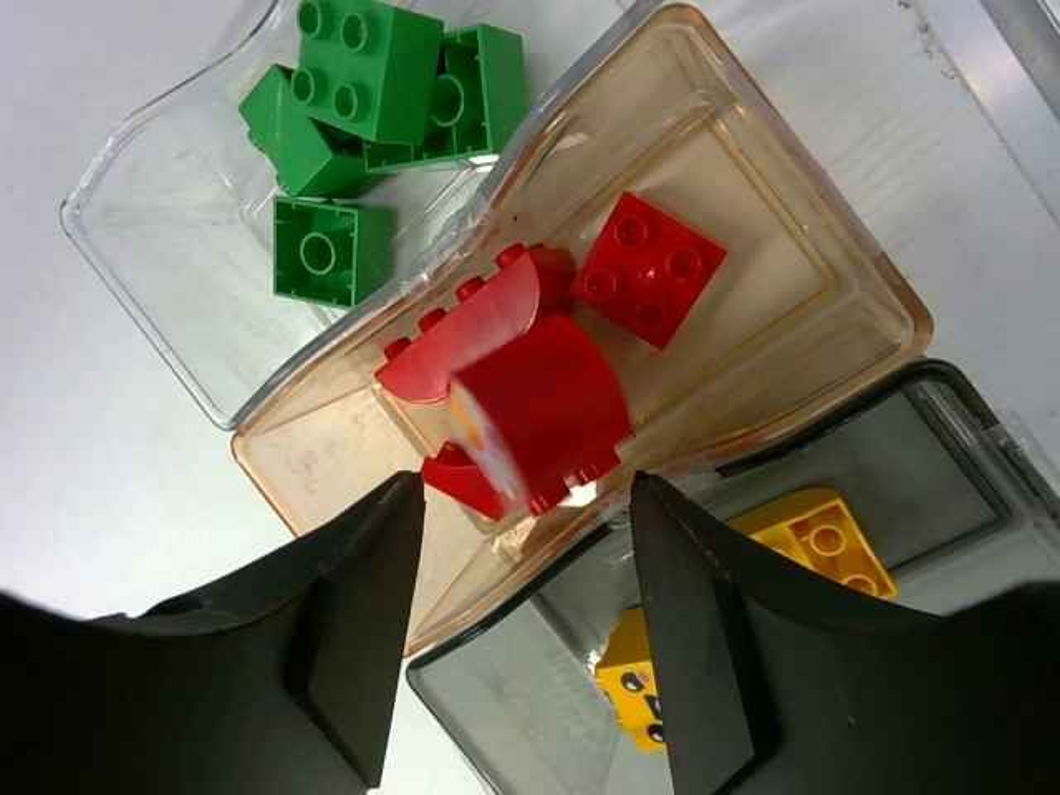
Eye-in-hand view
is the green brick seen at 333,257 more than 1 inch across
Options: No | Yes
Yes
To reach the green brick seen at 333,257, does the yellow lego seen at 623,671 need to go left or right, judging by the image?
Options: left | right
left
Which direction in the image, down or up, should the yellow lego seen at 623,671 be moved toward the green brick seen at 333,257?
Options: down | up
up
